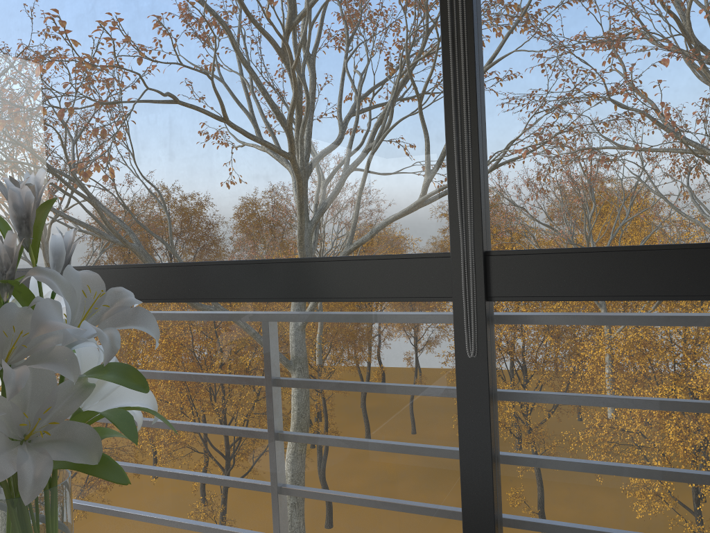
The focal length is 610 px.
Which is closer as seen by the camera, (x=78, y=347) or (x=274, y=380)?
(x=78, y=347)

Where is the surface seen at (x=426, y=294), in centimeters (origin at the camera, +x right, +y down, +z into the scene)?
(14, 7, 119)

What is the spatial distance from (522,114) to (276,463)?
3.09m

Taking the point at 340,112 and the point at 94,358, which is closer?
the point at 94,358

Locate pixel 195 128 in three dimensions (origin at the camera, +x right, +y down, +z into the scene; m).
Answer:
(-0.91, -0.75, 3.49)

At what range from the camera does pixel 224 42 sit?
3.46m

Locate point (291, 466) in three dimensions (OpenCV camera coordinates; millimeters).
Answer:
(-1400, 4549, 13564)

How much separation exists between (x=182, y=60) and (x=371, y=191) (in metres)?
1.38

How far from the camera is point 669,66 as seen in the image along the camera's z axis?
104 inches

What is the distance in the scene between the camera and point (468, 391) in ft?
3.76

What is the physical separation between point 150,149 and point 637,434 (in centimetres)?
3174

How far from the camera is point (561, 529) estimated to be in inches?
149

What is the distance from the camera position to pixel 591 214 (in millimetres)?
30644

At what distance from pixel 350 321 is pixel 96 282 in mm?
3991

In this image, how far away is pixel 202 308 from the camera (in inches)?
538

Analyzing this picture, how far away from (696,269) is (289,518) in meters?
13.8

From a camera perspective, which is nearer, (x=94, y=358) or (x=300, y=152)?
(x=94, y=358)

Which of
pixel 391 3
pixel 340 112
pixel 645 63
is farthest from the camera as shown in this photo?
pixel 340 112

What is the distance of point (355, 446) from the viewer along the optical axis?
15.5 feet

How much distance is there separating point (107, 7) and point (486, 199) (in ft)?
9.44

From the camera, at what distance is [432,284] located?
1.18 metres

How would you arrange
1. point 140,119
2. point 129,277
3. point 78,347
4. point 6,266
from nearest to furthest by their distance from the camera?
point 6,266
point 78,347
point 129,277
point 140,119

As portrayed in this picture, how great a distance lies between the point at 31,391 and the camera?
946 mm
